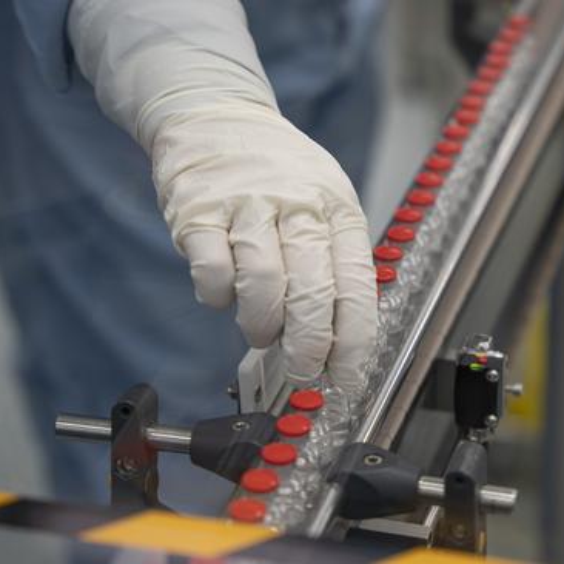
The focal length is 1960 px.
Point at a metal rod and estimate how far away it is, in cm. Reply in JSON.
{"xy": [104, 433], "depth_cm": 92.6}
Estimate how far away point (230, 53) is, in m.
1.01
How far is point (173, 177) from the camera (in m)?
0.95
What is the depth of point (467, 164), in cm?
119.9
